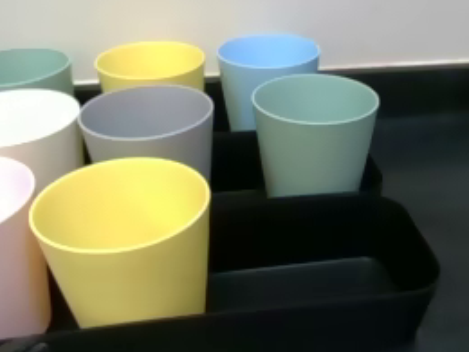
[INFO] the black tray at (323,266) range from camera: 0.354 m
[INFO] the yellow cup at (119,219) z-depth: 0.295 m
[INFO] the yellow cup at (119,219) width, estimated: 0.067 m
